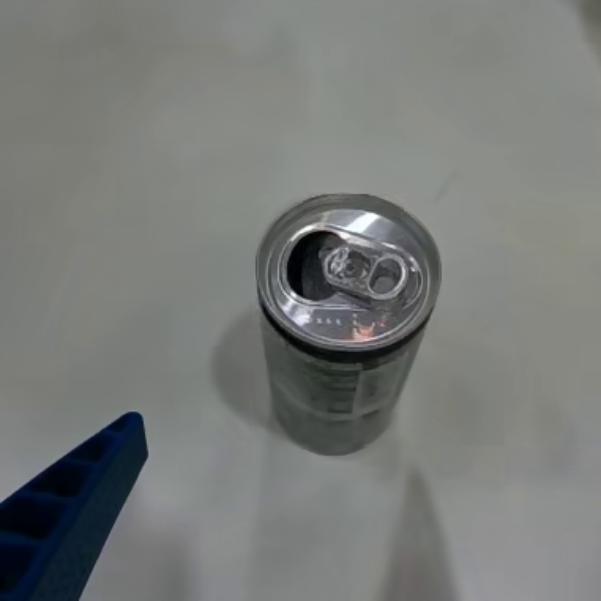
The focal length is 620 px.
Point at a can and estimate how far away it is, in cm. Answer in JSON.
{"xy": [346, 305], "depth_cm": 16.9}
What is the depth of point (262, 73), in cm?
36.2
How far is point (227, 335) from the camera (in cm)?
26.8
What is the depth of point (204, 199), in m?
0.306
